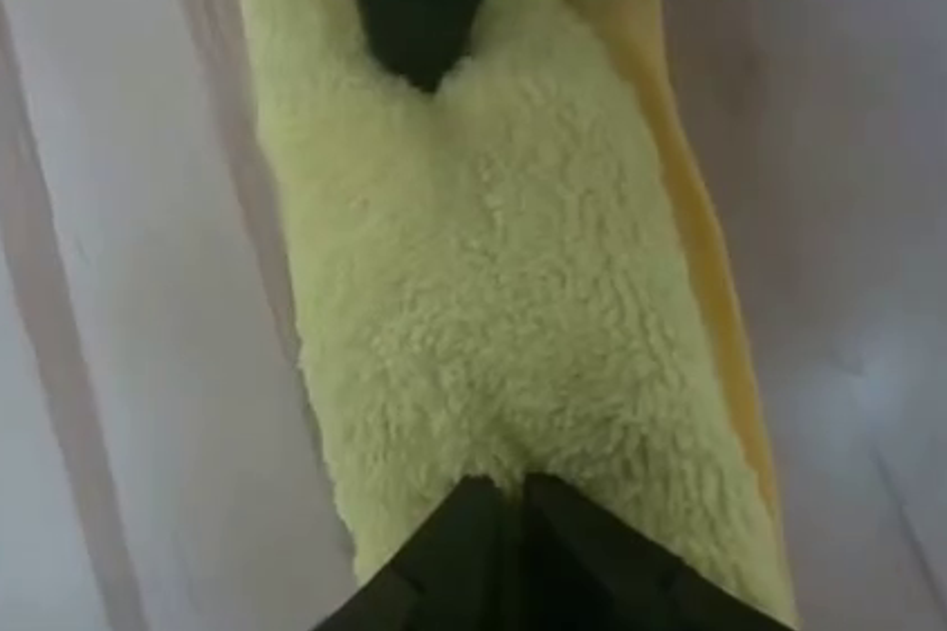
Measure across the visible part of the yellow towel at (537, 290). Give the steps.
Actual span ~ 6.6 cm
Endpoints: (301, 333), (722, 257)
Span in the image = sqrt((722 - 301)**2 + (333 - 257)**2) = 428 px
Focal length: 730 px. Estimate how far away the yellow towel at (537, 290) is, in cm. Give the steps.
Distance = focal length * actual span / span in the image = 730 * 6.6 / 428 = 11.3 cm
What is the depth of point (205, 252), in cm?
14.7
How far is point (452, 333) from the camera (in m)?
0.108
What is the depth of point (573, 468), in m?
0.101
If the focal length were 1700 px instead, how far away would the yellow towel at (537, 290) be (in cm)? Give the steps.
Distance = focal length * actual span / span in the image = 1700 * 6.6 / 428 = 26.2 cm
